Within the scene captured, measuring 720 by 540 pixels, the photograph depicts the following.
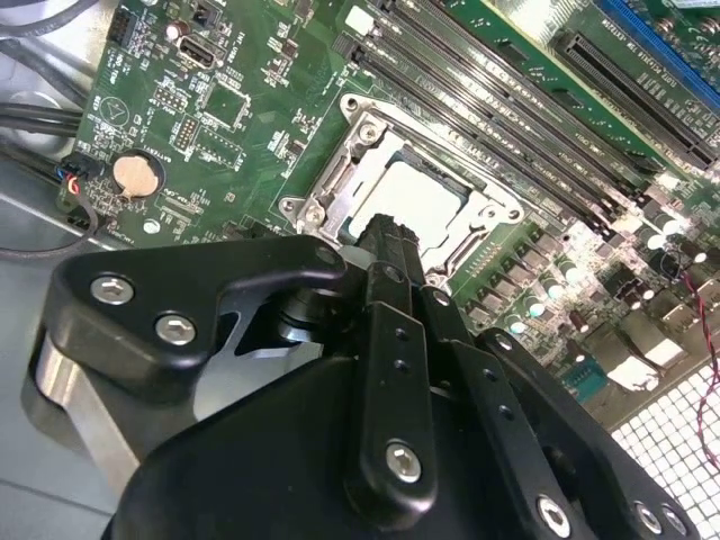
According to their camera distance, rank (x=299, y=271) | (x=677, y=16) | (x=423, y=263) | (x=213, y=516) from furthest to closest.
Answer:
1. (x=423, y=263)
2. (x=677, y=16)
3. (x=299, y=271)
4. (x=213, y=516)

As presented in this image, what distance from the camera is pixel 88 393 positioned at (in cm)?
6.6

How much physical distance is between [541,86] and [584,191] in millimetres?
57

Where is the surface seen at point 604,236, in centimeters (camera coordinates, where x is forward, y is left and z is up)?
(20.5, -11.4, 1.4)

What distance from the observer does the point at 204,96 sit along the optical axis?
189mm

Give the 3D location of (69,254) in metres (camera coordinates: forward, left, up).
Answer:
(0.203, 0.132, 0.006)

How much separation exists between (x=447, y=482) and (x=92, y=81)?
0.221 meters

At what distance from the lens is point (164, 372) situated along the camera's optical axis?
65 millimetres

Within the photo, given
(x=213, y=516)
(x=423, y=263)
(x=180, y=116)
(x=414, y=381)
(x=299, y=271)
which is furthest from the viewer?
(x=423, y=263)

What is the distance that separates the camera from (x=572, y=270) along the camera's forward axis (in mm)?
223

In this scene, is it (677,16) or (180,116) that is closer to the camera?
(677,16)

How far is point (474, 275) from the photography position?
235mm

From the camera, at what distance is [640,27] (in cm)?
16.7

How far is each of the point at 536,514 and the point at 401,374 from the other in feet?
0.097

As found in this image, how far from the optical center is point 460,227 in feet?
0.702

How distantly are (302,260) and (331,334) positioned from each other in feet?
0.070

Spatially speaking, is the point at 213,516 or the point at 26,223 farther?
the point at 26,223

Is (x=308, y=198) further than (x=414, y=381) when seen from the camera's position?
Yes

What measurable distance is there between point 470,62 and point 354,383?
15.1cm

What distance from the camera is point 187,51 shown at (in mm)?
170

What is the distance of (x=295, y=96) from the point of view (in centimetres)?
18.9

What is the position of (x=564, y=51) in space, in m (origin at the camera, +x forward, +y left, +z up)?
(0.172, -0.080, 0.084)

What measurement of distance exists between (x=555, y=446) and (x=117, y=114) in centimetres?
20.6
